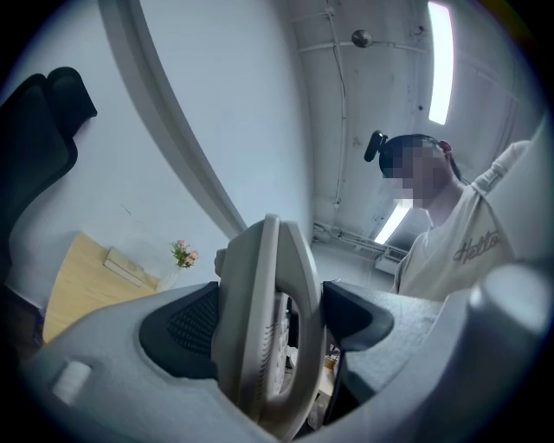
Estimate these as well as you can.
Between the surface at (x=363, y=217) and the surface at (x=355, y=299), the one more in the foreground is the surface at (x=355, y=299).
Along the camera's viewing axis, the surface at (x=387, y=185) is 176 cm out.
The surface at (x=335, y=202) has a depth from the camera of 221 cm.
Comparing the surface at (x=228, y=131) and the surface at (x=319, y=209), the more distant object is the surface at (x=319, y=209).
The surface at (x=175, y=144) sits 59 cm from the camera.
